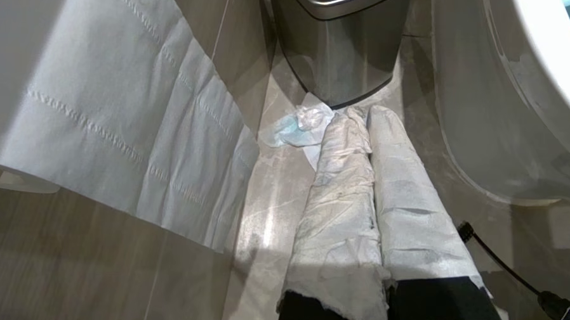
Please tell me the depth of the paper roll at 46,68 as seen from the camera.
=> 14.4 centimetres
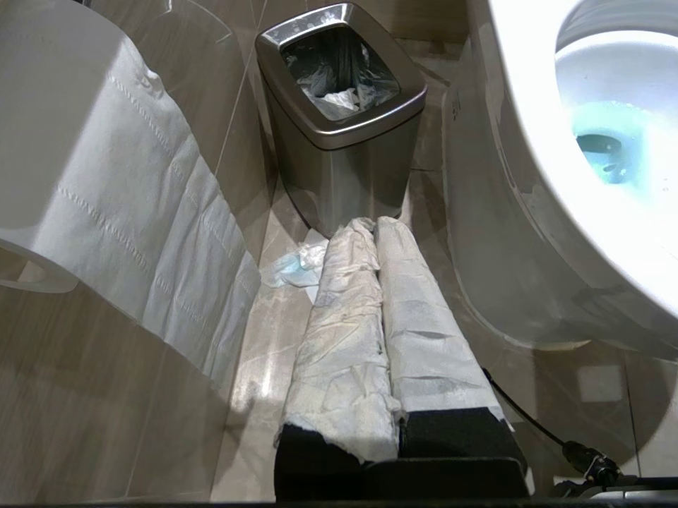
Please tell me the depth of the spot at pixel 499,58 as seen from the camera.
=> 45.5 centimetres
